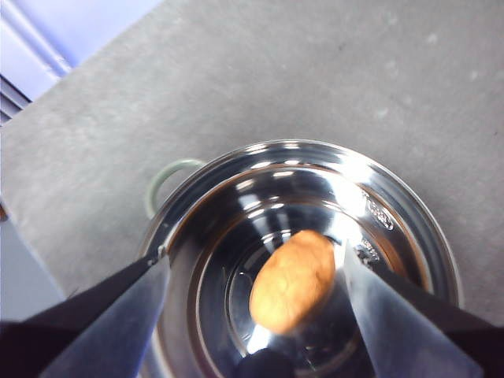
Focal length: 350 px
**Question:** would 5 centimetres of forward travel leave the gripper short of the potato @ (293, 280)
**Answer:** yes

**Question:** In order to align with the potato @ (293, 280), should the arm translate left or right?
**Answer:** right

